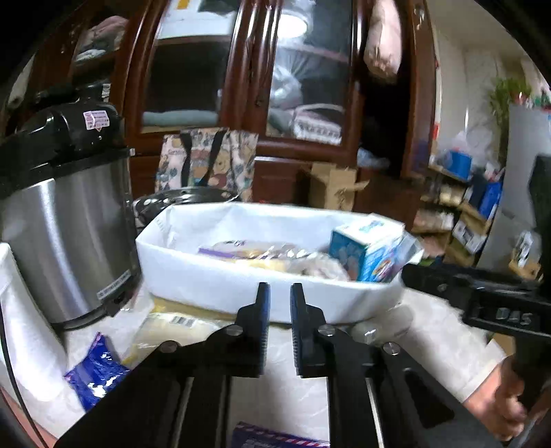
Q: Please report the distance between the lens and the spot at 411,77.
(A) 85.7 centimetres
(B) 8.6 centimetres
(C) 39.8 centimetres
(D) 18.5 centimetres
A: (C)
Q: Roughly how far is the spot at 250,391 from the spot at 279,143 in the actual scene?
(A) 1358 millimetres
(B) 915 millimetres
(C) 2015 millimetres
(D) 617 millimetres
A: (D)
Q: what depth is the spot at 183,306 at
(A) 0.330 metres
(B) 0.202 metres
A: (B)
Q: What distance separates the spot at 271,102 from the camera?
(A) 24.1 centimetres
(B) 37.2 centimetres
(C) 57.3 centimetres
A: (C)
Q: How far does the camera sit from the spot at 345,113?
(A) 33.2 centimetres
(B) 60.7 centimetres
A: (B)
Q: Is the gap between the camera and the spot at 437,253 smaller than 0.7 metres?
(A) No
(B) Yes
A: (A)
